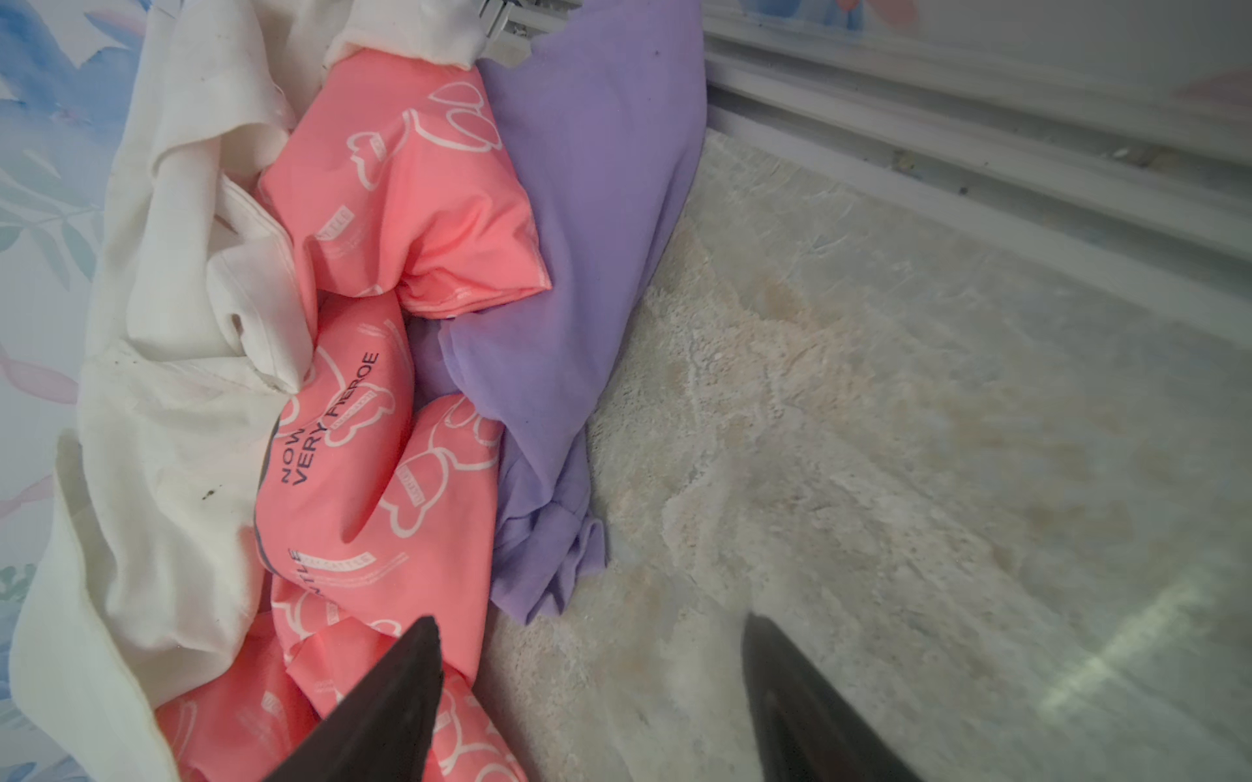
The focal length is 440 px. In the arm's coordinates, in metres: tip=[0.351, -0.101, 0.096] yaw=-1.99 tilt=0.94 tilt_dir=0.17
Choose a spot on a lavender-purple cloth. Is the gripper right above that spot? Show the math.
Lavender-purple cloth: pixel (597, 109)
Where the gripper would land: (730, 588)
Offset right in the image ≈ -0.033 m
Offset up in the image ≈ 0.193 m
Image right, in the arm's axes = (cos(yaw), sin(yaw)) = (cos(-1.99), sin(-1.99)) = (-0.407, -0.913)
Image up, in the arm's axes = (-sin(yaw), cos(yaw)) = (0.913, -0.407)
Move = offset right × image right + offset up × image up = -0.033 × (-0.407, -0.913) + 0.193 × (0.913, -0.407) = (0.190, -0.048) m
Target = tip + move = (0.351, -0.101) + (0.190, -0.048) = (0.541, -0.149) m
Length of the move = √(0.190² + (-0.048)²) = 0.196 m
Lined up (within 0.02 m)? 0.196 ≥ 0.02, so no
